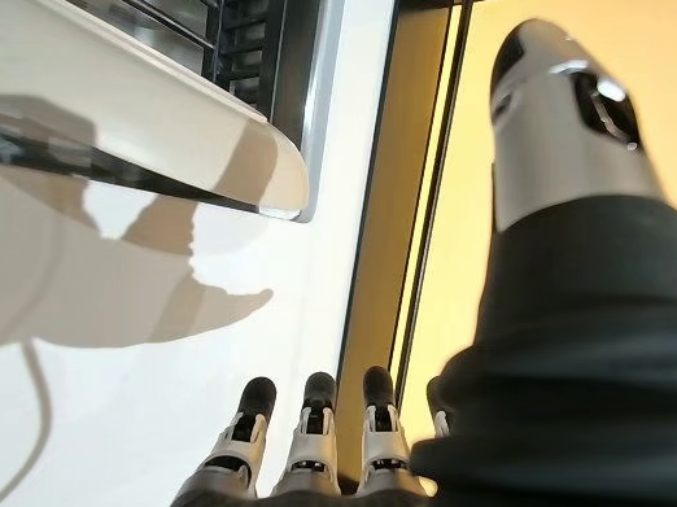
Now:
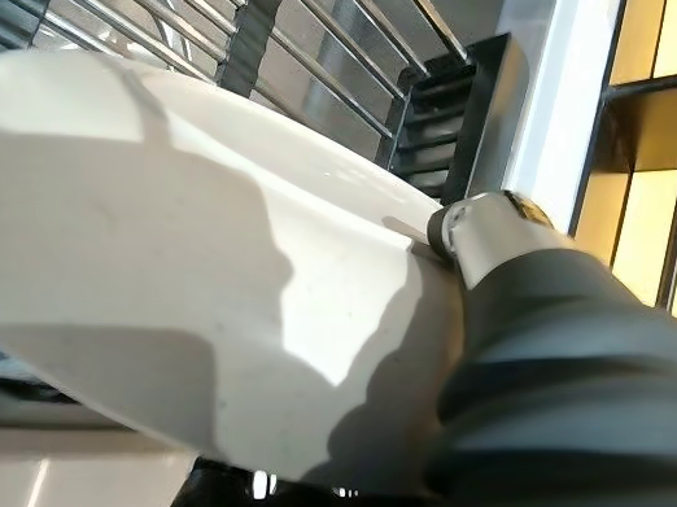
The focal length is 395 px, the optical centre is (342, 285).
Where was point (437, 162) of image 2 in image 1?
out of view
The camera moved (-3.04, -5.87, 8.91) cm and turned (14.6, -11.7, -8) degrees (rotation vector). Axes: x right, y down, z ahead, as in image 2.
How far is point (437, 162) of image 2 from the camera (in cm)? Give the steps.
Match in image 1: out of view, so can't triangulate
Estimated depth ~ 24.7 cm
